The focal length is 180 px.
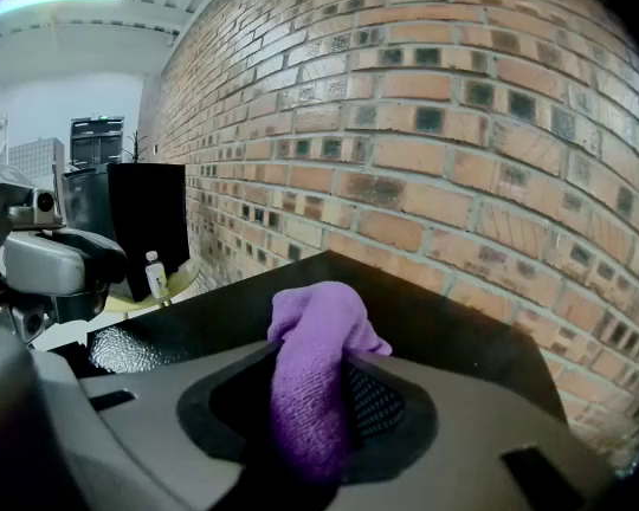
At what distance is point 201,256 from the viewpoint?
33.54 inches

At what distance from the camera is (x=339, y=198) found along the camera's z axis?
13.13 inches

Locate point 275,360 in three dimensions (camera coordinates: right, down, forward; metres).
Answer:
(-0.025, 0.062, 0.095)

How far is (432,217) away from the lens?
0.822 feet

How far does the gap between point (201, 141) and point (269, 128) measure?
49.0 centimetres

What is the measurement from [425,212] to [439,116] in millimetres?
151

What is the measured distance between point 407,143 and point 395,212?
0.367 feet

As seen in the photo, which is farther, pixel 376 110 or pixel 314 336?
pixel 376 110

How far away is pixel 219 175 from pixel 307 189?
0.428 meters

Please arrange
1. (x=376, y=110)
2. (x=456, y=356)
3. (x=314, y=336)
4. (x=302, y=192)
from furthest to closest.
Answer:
(x=302, y=192) → (x=376, y=110) → (x=456, y=356) → (x=314, y=336)

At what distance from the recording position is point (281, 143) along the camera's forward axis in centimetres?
37.9

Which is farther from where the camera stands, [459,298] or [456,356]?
[459,298]

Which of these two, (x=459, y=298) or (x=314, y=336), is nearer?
(x=314, y=336)

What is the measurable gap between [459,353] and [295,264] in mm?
234

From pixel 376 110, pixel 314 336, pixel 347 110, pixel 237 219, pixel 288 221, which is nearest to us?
pixel 314 336

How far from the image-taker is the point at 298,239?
1.370 feet

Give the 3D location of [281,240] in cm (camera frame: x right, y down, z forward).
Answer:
(-10.0, -3.9, 45.4)

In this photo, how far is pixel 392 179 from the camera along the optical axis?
27.1 centimetres

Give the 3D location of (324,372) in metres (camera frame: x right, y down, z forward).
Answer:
(0.004, 0.065, 0.089)

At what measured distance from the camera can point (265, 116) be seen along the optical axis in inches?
15.10

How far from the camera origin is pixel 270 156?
1.335ft

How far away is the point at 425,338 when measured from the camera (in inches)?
6.58

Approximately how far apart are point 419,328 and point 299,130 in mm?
418
